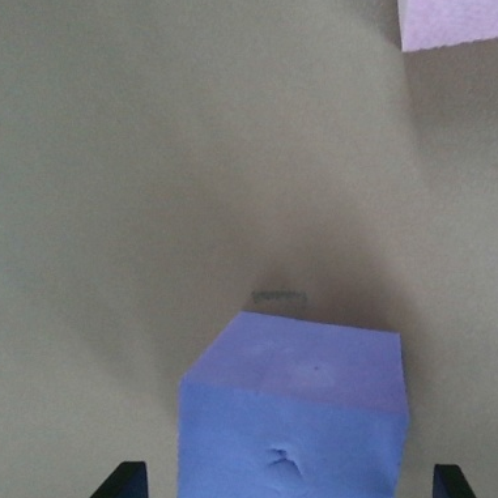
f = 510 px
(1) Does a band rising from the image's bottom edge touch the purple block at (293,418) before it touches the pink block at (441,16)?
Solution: yes
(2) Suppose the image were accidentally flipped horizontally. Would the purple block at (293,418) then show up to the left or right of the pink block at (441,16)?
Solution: right
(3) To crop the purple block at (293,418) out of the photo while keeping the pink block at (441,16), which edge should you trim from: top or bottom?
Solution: bottom
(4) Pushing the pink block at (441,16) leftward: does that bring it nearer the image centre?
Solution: yes
